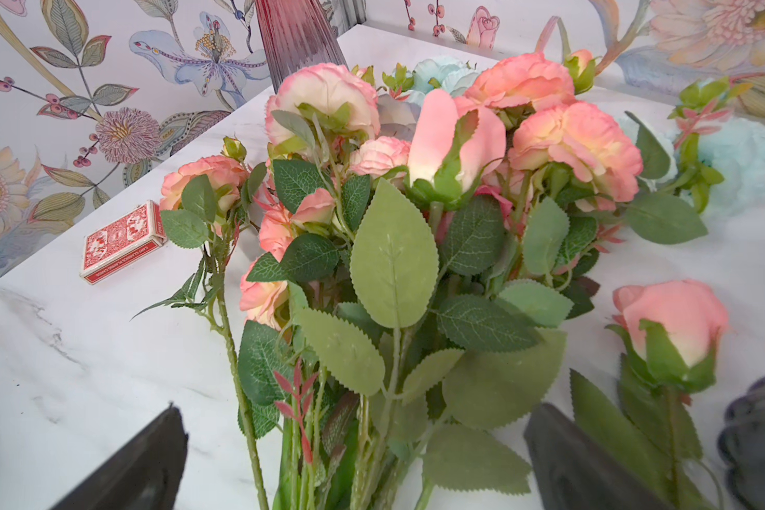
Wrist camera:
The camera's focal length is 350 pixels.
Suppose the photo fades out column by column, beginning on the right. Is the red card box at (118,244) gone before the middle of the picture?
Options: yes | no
no
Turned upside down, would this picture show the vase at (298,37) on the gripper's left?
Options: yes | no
no
